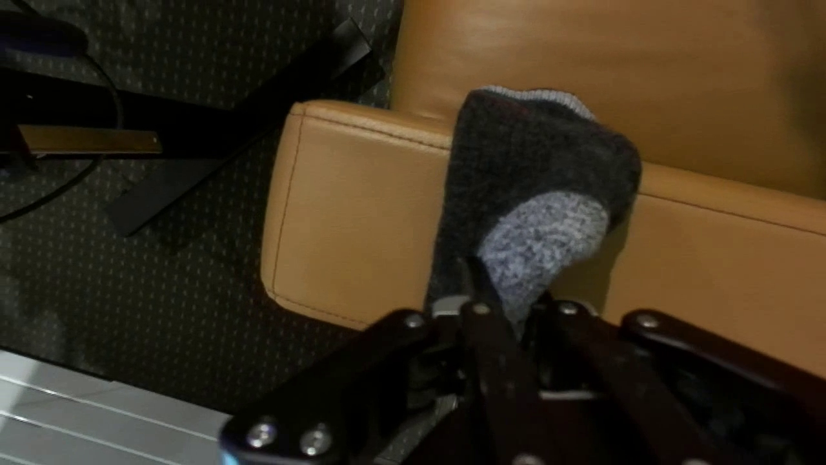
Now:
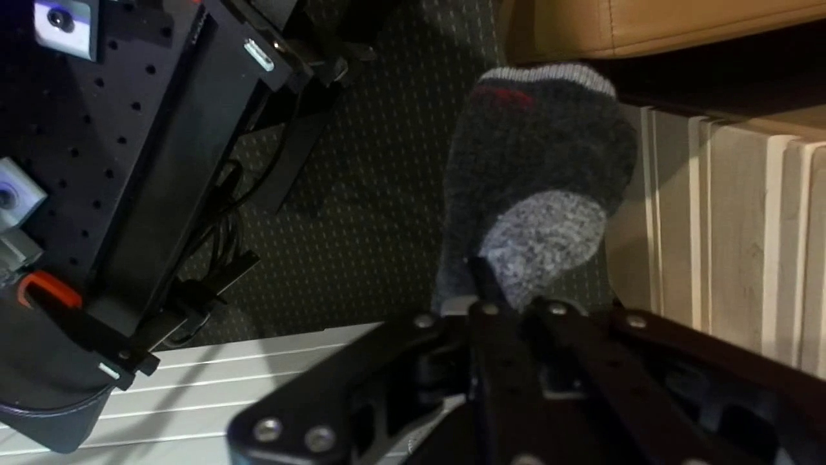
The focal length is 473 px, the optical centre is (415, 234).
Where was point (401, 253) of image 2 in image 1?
[246, 330]
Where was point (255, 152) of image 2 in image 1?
[140, 166]
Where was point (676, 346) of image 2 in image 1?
on the gripper
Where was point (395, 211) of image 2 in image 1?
[257, 285]
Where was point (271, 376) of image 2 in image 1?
[8, 415]
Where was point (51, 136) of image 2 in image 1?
out of view
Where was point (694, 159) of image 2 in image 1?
hidden
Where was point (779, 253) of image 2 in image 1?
out of view
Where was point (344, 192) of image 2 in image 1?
[213, 244]
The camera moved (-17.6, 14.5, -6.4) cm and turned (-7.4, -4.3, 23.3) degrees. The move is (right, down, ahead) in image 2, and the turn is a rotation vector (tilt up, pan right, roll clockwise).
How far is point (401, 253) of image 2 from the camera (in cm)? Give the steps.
In image 1: (246, 330)
Lens distortion: small
With the camera's turn undone = (246, 330) rotated by (7.4, 4.3, -23.3) degrees = (325, 317)
Shift in x = 325 - 401 = -76 px
Pixels from centre = 325 - 415 = -90 px
Depth = (focal length · move right - pixels from centre · move ahead) / shift = (473 · (-17.6) - (-90) · (-6.4)) / (-76) = (-8324.8 - 576) / (-76) = -8900.8 / (-76) = 117.1 cm
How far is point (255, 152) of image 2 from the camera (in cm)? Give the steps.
In image 1: (140, 166)
Lens distortion: small
With the camera's turn undone = (140, 166) rotated by (7.4, 4.3, -23.3) degrees = (166, 213)
Shift in x = 166 - 255 = -89 px
Pixels from centre = 166 - 415 = -249 px
Depth = (focal length · move right - pixels from centre · move ahead) / shift = (473 · (-17.6) - (-249) · (-6.4)) / (-89) = (-8324.8 - 1593.6) / (-89) = -9918.4 / (-89) = 111.4 cm
